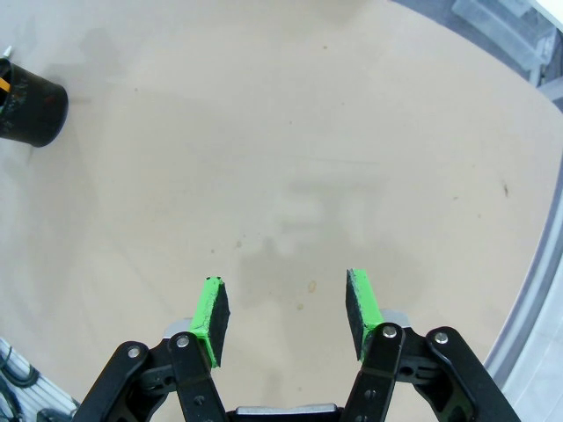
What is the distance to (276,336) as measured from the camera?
282 millimetres

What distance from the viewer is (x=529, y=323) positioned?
24.0 centimetres

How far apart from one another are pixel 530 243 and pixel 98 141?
1.440 ft

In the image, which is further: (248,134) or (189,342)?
(248,134)

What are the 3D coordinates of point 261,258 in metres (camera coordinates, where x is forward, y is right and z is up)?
(0.283, -0.013, -0.033)

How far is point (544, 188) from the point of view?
9.61 inches

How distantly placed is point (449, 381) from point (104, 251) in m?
0.295

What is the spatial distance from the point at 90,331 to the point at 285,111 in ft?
0.963

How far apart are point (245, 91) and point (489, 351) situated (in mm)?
341

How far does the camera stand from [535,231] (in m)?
0.244

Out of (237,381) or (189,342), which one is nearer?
(189,342)

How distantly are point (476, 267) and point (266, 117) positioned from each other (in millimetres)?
238

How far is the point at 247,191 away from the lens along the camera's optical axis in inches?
10.98

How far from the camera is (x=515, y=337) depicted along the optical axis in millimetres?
242

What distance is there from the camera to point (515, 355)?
0.240 meters

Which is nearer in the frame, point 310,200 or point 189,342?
point 189,342

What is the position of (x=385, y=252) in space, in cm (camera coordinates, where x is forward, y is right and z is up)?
(27.1, 9.6, -2.8)

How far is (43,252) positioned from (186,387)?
310 millimetres

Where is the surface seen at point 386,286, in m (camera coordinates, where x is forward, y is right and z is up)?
(0.270, 0.098, -0.058)

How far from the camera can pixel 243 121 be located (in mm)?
279

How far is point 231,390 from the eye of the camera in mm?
288
